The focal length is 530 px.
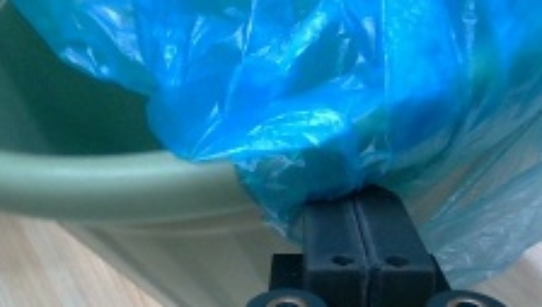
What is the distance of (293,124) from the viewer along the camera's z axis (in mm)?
91

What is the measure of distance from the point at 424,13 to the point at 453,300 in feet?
0.163

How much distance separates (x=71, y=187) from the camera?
9.0 centimetres

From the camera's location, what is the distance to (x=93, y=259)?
0.333m

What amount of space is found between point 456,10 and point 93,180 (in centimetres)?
6.8

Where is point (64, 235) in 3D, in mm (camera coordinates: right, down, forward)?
(-137, 55, 352)

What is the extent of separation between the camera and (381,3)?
3.73 inches

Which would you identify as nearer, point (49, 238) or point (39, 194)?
point (39, 194)

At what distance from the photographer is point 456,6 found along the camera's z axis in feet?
0.301

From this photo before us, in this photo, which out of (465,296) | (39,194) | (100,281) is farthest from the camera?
(100,281)

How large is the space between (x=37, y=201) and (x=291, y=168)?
0.145 feet

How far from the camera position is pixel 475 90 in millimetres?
88

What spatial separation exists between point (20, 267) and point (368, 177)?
314mm

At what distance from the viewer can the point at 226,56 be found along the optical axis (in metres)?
0.103

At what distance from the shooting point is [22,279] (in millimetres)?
336

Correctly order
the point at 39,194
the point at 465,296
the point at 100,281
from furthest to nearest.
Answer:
1. the point at 100,281
2. the point at 39,194
3. the point at 465,296

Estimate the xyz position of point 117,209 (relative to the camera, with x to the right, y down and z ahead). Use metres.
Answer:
(-0.026, 0.010, 0.091)

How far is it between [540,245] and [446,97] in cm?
22.1

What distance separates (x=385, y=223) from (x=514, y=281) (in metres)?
0.210

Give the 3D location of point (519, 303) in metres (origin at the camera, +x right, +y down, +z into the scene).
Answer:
(0.124, 0.075, 0.252)

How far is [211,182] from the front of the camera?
8.9 cm

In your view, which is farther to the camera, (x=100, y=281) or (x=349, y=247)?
(x=100, y=281)

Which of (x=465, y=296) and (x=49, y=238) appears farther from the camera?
(x=49, y=238)
